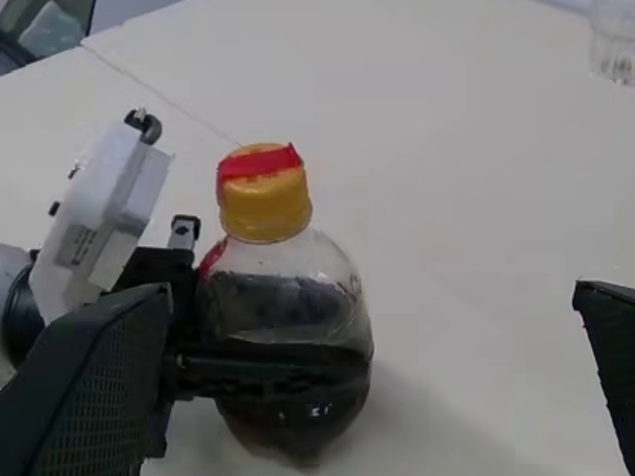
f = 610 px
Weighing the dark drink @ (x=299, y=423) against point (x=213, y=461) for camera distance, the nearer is the dark drink @ (x=299, y=423).
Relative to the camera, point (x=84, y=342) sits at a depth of 0.07 m.
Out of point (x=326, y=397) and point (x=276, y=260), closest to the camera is point (x=276, y=260).
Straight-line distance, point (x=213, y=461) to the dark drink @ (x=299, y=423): 0.07 m.
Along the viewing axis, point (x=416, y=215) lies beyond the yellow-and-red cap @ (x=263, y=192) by 0.22 m.
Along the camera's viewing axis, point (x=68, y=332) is 0.08 m out.
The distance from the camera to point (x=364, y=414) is 0.30 m.
